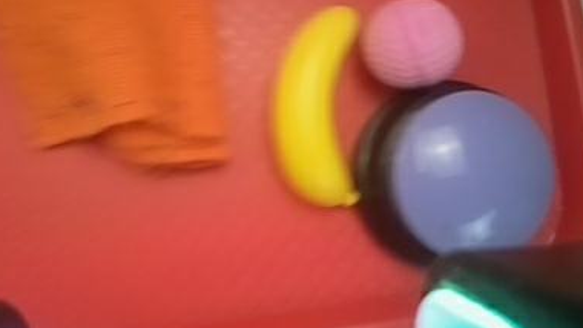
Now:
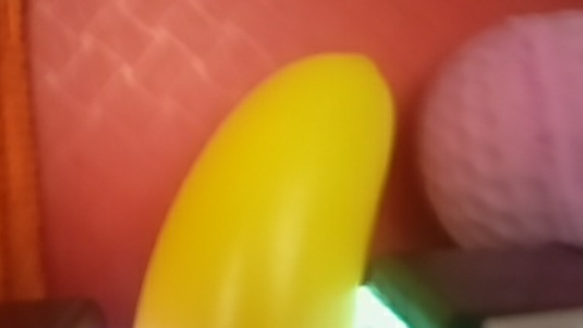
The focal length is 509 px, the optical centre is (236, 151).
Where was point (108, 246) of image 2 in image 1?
[247, 89]
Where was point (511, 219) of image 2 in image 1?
[380, 78]
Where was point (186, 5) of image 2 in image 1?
[273, 9]
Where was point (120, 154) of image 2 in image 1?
[251, 59]
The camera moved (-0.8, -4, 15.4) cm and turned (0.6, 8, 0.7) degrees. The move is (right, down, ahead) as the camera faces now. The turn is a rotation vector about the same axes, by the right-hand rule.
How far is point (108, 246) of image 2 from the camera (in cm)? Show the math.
Match in image 1: (247, 89)
Lens distortion: small
Without the rotation = (247, 89) rotated by (-0.6, -8, -0.7) degrees = (175, 94)
Shift in y = 94 - 246 = -152 px
Pixels from centre = 94 - 151 = -57 px
Depth = (focal length * move down - pixels from centre * move ahead) / shift = (509 * (-4) - (-57) * 15.4) / (-152) = (-2036 - (-877.8)) / (-152) = -1158.2 / (-152) = 7.6 cm
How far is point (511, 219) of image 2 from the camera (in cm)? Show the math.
Match in image 1: (380, 78)
Lens distortion: too large to triangulate
Estimated depth ≈ 7.1 cm
